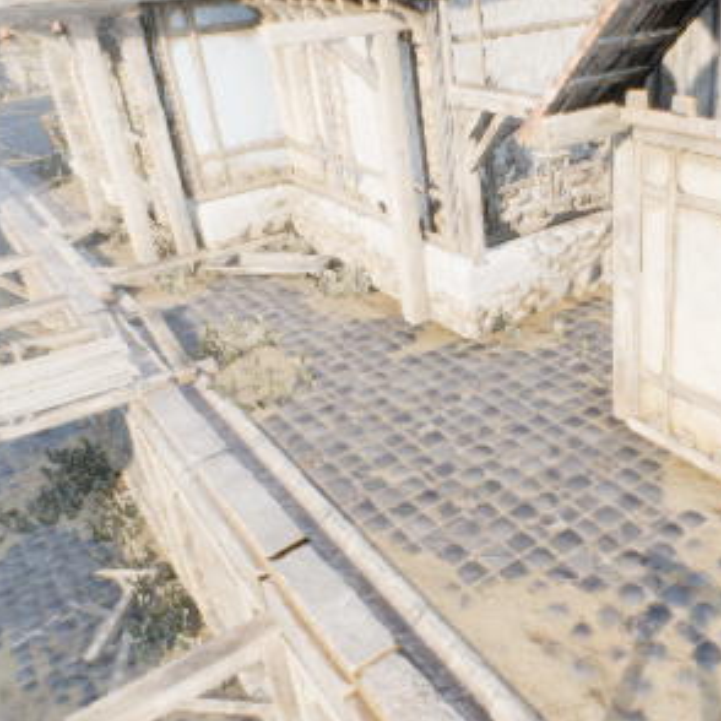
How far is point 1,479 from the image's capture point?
49.0 ft

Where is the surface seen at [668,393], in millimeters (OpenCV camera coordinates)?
(2826, 307, 6786)

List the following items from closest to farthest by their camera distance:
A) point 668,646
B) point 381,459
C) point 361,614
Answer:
point 668,646 < point 361,614 < point 381,459

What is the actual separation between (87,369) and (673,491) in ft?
22.3

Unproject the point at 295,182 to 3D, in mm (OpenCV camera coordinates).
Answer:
(-948, -2935, 13265)

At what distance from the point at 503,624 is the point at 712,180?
12.0ft

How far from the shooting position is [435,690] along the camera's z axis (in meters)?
5.11

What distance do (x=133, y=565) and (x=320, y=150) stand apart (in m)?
6.57

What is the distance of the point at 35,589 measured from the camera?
1218 cm

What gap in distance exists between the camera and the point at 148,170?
48.9 feet

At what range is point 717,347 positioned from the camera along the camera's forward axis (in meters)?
6.09

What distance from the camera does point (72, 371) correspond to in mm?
9895

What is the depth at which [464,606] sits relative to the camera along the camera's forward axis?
19.2ft

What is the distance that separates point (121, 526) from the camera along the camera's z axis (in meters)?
13.1

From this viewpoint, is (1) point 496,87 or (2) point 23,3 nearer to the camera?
(1) point 496,87

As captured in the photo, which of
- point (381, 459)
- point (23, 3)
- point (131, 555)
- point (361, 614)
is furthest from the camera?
point (131, 555)

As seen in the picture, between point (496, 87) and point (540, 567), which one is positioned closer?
point (540, 567)

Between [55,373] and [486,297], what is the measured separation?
5.01 m

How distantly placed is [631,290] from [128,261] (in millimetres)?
9499

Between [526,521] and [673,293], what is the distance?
7.60 feet

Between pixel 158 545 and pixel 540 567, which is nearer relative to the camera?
pixel 540 567

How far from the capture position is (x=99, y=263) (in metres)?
13.8

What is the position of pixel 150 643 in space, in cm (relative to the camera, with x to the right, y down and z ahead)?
(-250, 355, 1081)
